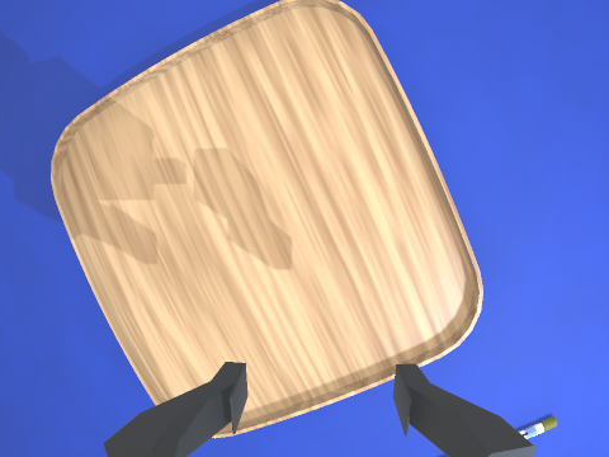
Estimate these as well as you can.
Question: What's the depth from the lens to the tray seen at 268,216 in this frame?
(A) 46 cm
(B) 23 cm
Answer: B

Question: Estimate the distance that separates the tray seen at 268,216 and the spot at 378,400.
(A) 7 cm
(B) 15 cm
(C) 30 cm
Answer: B

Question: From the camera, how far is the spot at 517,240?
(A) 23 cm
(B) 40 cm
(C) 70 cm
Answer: A

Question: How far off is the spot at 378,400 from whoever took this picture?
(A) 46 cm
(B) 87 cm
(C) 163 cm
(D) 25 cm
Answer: D

